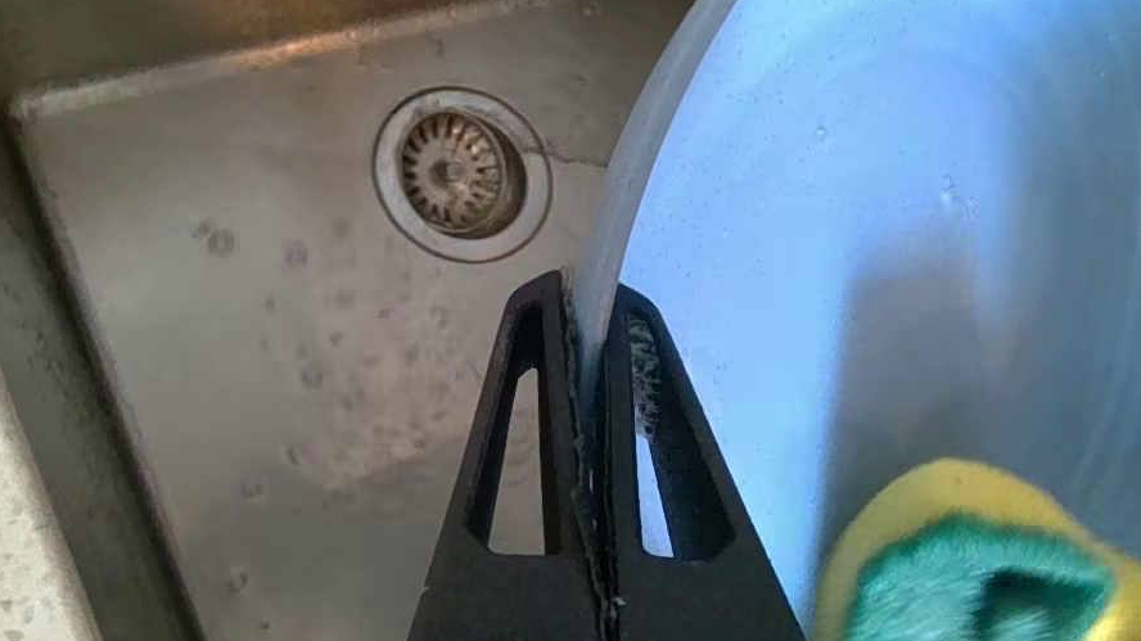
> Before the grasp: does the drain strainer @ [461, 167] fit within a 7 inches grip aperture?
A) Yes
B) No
A
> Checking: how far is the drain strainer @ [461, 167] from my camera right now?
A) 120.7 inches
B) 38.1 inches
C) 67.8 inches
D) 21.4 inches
D
